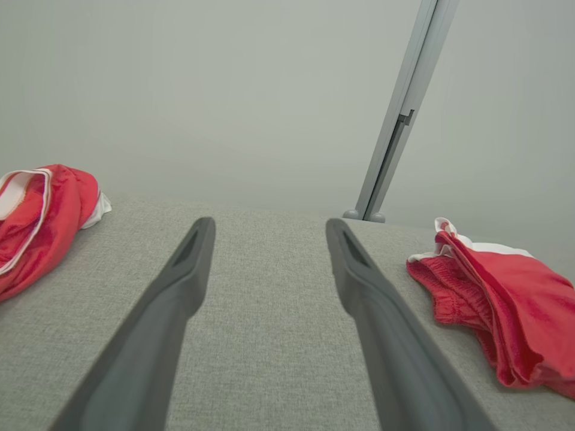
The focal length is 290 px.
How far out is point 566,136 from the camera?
66.7 centimetres

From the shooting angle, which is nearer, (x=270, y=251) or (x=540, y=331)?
(x=540, y=331)

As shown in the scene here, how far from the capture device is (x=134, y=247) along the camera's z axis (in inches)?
11.77

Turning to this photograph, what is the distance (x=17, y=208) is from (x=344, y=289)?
32.0 centimetres

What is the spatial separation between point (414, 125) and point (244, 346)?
2.018ft

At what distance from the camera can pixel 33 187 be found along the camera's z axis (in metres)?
0.28

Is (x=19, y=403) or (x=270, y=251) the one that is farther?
(x=270, y=251)

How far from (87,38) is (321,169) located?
1.829ft

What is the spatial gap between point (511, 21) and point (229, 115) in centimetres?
59.7

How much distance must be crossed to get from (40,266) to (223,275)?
0.507 feet

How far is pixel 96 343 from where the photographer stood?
202mm

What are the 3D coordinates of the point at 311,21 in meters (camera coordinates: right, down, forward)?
(0.047, -0.374, 0.548)

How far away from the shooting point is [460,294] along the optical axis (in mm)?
263

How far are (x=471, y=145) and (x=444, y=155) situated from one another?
6.4 centimetres

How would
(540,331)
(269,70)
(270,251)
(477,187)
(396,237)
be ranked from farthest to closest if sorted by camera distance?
(477,187), (269,70), (396,237), (270,251), (540,331)

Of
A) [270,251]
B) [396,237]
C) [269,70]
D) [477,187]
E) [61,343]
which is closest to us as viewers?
[61,343]

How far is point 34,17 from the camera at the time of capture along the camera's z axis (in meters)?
0.52

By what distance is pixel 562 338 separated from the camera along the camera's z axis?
220 mm

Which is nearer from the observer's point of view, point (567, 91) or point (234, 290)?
point (234, 290)

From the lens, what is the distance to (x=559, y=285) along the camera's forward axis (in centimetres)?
27.3

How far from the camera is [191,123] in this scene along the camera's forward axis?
0.64 meters

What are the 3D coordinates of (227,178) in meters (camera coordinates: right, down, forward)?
(-0.146, -0.089, 0.702)

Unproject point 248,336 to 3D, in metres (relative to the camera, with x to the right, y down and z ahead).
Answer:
(-0.030, 0.094, 0.227)
